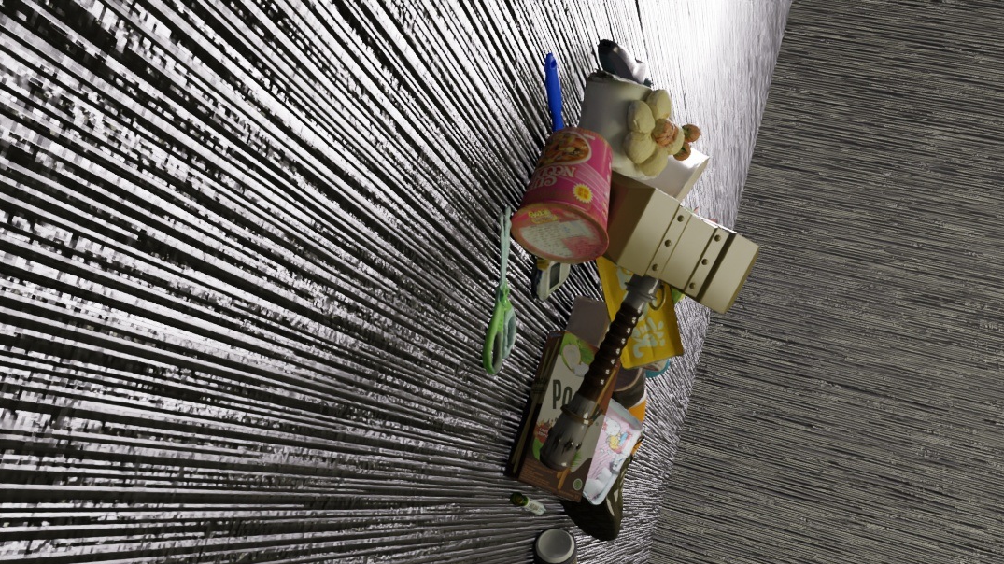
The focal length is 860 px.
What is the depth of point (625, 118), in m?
0.936
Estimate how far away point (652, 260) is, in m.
0.898
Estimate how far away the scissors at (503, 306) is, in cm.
82.8
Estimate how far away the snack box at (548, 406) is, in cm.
104.8
